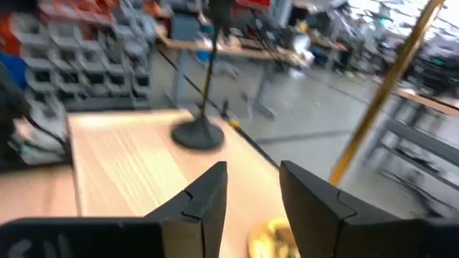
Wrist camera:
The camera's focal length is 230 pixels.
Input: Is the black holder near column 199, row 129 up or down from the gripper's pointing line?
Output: Move the gripper down.
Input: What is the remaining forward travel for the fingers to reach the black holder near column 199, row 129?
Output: Estimated 16.9 centimeters.
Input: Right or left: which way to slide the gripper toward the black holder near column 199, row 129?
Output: Should be left.
